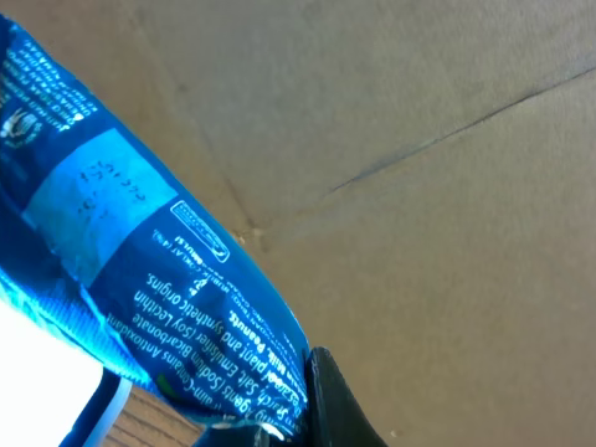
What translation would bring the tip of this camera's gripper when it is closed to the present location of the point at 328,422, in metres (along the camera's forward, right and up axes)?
(-0.035, 0.006, 0.005)

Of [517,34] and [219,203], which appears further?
[219,203]

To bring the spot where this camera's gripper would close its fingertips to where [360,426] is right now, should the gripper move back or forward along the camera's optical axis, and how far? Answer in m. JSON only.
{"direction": "back", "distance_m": 0.035}

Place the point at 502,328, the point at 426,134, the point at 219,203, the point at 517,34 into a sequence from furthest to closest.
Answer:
the point at 502,328, the point at 219,203, the point at 426,134, the point at 517,34

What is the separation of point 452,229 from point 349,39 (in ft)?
0.311

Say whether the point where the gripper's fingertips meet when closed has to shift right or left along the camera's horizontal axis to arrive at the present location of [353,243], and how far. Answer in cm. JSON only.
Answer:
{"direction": "right", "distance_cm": 2.8}

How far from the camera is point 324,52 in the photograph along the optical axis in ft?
0.475

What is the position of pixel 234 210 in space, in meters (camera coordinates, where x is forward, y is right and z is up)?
(0.187, -0.030, 0.006)

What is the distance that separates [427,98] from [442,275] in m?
0.089

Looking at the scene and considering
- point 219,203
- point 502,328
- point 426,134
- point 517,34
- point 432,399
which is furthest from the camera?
point 432,399

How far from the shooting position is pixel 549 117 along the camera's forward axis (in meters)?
0.151

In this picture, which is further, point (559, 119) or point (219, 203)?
point (219, 203)

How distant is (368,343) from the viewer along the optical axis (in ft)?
0.761

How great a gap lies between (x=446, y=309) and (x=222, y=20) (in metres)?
0.172

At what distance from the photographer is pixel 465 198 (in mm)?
174

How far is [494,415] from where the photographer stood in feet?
0.861

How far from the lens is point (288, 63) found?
148 mm

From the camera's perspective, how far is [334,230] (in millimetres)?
188

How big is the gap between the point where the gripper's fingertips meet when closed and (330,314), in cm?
12.8

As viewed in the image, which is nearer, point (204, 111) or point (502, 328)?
point (204, 111)

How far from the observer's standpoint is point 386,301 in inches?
8.34

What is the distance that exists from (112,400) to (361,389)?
0.561 feet

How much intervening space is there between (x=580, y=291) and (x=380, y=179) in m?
0.118

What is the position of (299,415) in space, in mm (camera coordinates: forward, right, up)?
(70, 0, -34)

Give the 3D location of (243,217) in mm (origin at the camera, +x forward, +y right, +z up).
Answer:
(188, -25, 3)

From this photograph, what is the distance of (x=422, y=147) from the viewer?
162 mm

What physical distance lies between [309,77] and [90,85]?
0.087m
